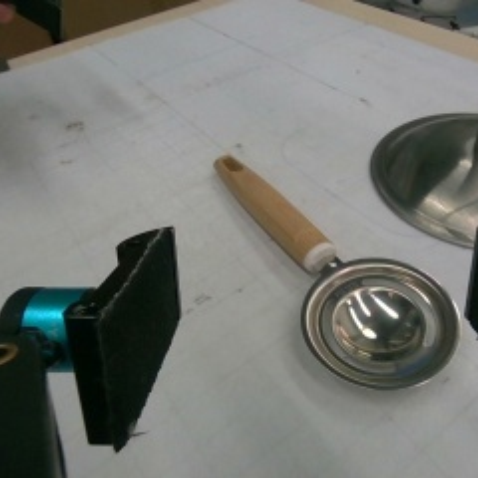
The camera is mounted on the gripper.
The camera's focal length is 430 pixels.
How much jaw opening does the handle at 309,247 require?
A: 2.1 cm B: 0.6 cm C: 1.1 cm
A: 2.1 cm
